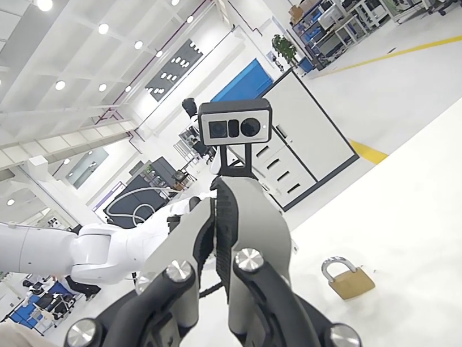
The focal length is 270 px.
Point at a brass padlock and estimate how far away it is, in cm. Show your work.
Pixel: (354, 281)
Edges: (333, 290), (356, 267)
Span in the image = √((356 - 333)² + (290 - 267)²) = 33 px
True span ≈ 4.2 cm
Distance from the camera = focal length × true span / span in the image = 270 × 4.2 / 33 = 34.4 cm
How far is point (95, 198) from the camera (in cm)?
646.0
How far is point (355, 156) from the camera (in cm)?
232.3
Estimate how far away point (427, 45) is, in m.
2.90
